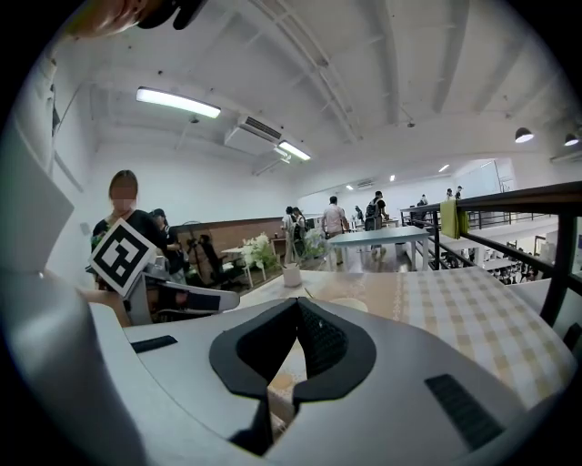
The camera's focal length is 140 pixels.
The camera's distance to point <312, 168> is greater than its distance to point <354, 140> by 102 cm.
The image puts point <274, 171> at a depth of 392 cm.
Checking point <263, 169> against point <277, 134>, the farther from the camera turns out to be point <263, 169>.
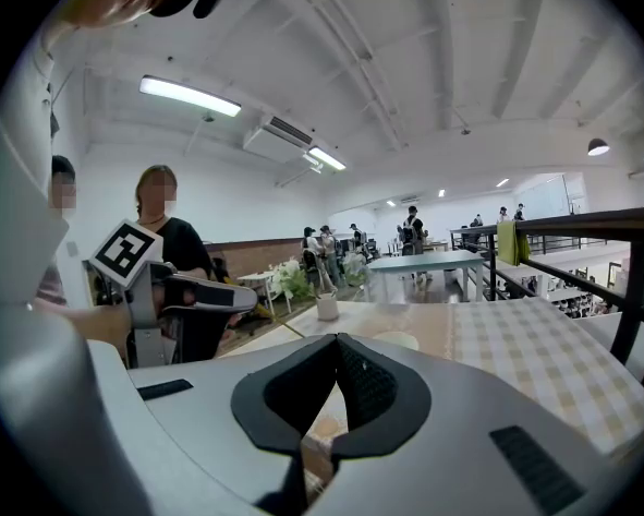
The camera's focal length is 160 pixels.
The image puts point <362, 213> at a depth of 451 cm.
Checking point <465, 295> against point <254, 260>, the farther from the camera turns out to be point <254, 260>.
